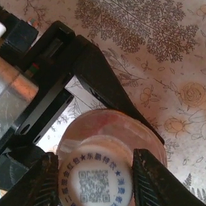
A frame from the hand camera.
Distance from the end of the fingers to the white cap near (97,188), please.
0.4 inches
